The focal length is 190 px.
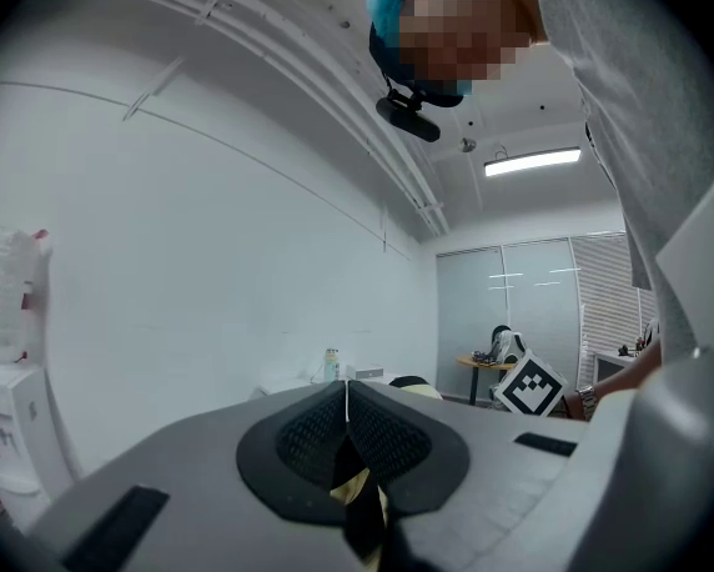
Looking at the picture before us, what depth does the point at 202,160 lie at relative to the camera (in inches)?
29.31

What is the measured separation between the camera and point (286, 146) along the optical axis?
123.4 cm

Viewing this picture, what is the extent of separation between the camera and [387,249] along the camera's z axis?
7.598 ft

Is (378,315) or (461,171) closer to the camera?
(378,315)

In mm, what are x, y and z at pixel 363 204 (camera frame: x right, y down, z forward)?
(82, -913, 2012)

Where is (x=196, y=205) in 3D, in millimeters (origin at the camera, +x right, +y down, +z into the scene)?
(-817, -423, 739)

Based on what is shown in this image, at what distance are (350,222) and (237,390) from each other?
1614 millimetres

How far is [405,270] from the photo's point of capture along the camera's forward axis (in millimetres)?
2672

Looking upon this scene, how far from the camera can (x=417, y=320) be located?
2862 millimetres

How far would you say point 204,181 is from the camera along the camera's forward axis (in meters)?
0.761

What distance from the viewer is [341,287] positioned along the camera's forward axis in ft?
5.162

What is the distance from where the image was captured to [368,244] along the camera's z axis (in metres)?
1.992

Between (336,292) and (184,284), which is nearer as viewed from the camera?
(184,284)

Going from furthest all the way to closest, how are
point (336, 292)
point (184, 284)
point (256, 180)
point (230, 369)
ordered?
point (336, 292) > point (256, 180) > point (230, 369) > point (184, 284)

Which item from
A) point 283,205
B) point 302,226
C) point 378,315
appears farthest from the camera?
point 378,315

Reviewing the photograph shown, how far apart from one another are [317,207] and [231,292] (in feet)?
3.102

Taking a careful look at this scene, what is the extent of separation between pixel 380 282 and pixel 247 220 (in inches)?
57.59

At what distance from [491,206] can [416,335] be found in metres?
2.479

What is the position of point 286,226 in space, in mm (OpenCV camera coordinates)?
(-474, -406, 1196)

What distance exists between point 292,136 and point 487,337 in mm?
3449

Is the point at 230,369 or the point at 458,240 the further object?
the point at 458,240

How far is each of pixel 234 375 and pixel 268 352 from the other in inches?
9.41

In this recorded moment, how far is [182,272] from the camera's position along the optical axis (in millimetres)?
685
